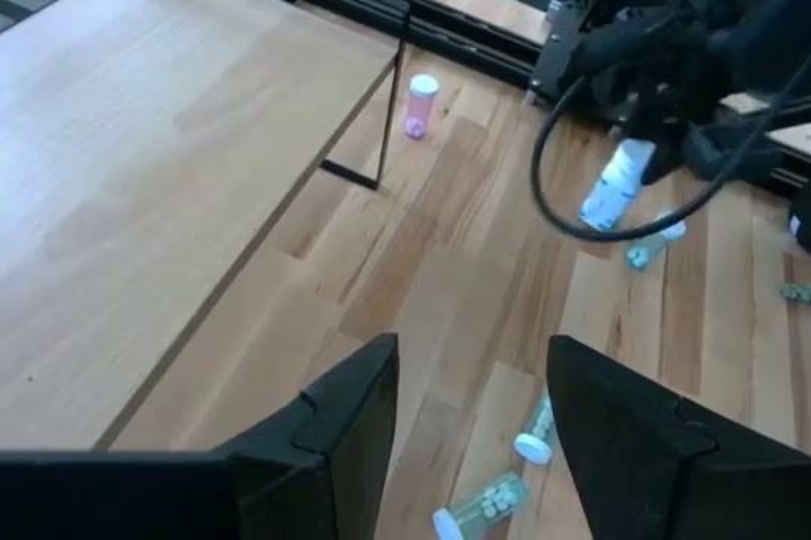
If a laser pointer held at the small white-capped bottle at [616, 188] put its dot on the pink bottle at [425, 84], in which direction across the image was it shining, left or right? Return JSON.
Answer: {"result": "left"}
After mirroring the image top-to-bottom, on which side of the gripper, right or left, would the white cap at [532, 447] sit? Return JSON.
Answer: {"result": "right"}
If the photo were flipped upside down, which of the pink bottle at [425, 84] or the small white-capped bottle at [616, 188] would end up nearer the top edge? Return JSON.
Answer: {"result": "the small white-capped bottle"}
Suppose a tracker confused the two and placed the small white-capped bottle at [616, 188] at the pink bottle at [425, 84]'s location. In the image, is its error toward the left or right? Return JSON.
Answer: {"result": "left"}
